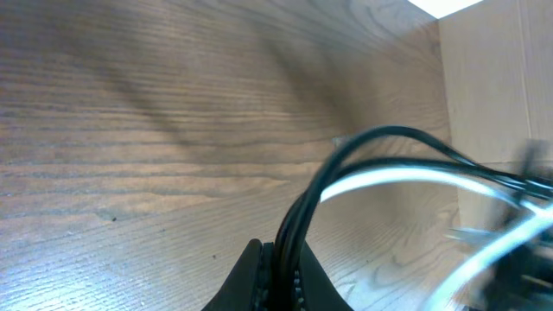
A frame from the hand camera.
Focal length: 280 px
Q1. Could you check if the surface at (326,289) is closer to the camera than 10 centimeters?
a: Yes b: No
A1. a: Yes

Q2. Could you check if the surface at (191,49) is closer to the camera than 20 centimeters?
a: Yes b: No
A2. b: No

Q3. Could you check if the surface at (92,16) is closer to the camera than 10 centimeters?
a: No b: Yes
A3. a: No

